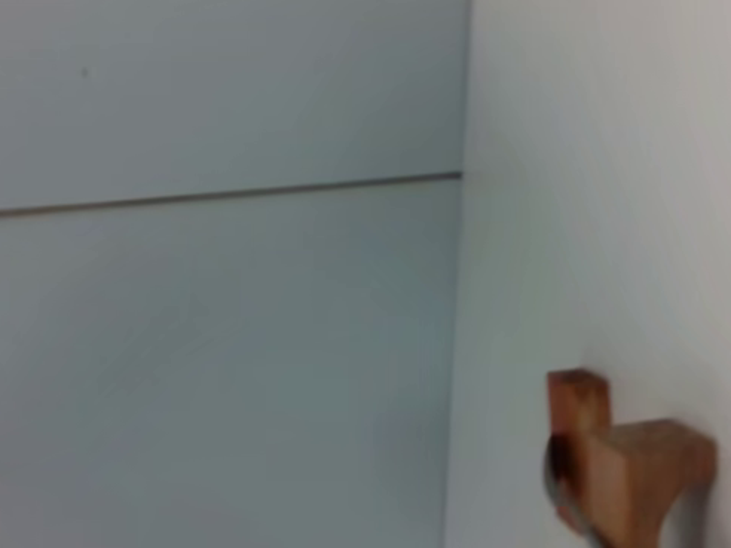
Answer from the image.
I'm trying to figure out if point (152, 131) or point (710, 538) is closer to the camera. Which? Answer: Point (710, 538)
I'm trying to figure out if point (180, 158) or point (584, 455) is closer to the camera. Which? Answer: Point (584, 455)
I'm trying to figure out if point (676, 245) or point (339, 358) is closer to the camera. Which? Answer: Point (676, 245)
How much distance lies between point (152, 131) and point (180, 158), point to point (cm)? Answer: 2.2 centimetres
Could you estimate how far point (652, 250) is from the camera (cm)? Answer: 30.9 centimetres
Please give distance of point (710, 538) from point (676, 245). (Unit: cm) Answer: 9.3 centimetres
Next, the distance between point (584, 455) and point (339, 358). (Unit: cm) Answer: 28.3 centimetres
